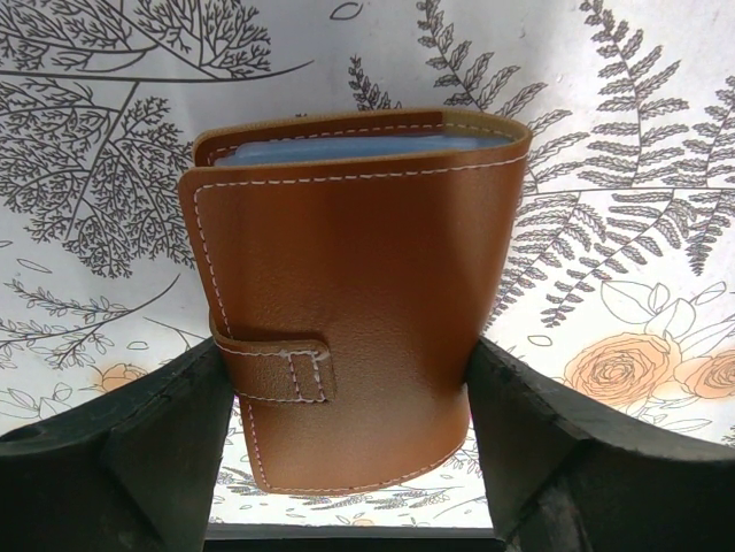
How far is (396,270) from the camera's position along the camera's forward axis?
10.9cm

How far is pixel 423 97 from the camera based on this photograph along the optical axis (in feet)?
0.379

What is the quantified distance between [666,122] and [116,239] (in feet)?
0.480

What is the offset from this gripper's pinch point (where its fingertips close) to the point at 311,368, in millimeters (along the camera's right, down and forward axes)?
(-8, 2, -30)

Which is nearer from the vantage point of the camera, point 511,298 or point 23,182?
point 23,182

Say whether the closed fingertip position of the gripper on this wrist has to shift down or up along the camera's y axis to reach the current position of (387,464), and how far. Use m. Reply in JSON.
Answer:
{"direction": "down", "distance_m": 0.034}

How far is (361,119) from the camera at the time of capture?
0.107 meters

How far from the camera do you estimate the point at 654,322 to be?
162 millimetres

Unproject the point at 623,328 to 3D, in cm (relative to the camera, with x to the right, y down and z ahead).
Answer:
(8.4, 1.7, 16.3)

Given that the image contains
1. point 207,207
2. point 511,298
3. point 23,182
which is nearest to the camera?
point 207,207

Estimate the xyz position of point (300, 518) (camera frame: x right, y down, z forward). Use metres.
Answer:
(-0.032, 0.115, 0.232)

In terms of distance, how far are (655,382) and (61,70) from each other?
0.205 meters

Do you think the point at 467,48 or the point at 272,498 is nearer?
the point at 467,48

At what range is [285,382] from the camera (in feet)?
0.399

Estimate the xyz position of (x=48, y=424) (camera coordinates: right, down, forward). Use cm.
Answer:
(-5.1, 2.4, 7.7)

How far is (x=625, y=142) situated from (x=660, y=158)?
0.011 m

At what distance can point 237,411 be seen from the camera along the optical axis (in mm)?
182

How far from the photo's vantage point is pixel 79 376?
16.9 cm

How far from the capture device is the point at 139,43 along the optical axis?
0.347 ft

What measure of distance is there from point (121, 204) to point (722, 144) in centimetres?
15.5

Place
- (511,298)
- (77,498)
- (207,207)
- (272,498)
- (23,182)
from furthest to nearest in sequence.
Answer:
(272,498), (511,298), (23,182), (207,207), (77,498)

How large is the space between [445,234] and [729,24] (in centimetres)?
7.7

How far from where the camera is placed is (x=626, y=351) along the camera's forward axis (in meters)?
0.169

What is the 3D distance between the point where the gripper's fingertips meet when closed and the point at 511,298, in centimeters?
5.2

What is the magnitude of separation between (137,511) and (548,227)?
4.65 inches

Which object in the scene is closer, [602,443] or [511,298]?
[602,443]

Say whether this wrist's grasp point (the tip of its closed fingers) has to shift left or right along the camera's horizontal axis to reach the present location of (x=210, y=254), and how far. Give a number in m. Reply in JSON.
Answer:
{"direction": "left", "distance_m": 0.029}
